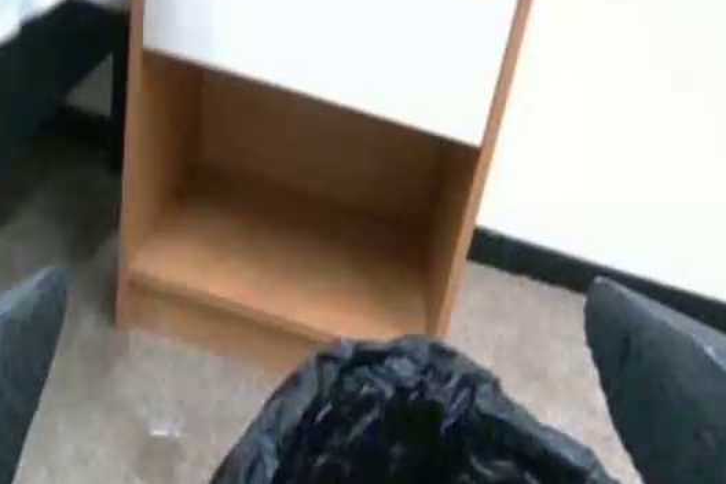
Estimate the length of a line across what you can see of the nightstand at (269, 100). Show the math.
True size ≈ 38.7 cm
Edge pixels: (130, 65), (491, 156)
Size in pixels = sqrt((491 - 130)^2 + (156 - 65)^2) = 372 px
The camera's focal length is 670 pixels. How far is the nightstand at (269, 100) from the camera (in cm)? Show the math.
Distance from the camera = focal length * true size / size in pixels = 670 * 38.7 / 372 = 69.7 cm
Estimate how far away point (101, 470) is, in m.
0.64
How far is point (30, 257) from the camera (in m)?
0.83
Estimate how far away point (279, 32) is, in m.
0.68
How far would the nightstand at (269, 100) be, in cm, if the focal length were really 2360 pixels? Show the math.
Distance from the camera = focal length * true size / size in pixels = 2360 * 38.7 / 372 = 245.5 cm
